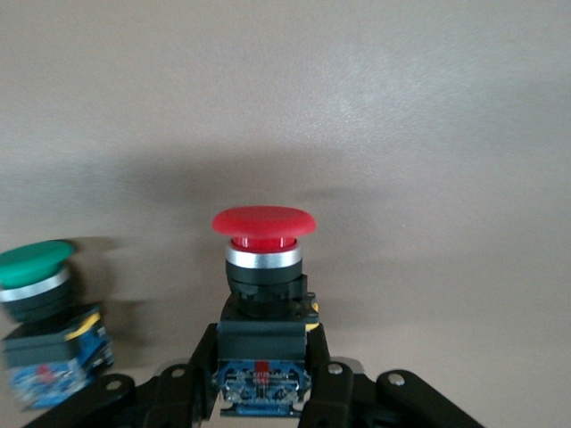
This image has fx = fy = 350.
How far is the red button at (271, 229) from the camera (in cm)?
14.0
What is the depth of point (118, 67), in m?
0.168
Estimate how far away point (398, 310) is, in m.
0.196
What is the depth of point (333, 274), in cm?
19.1
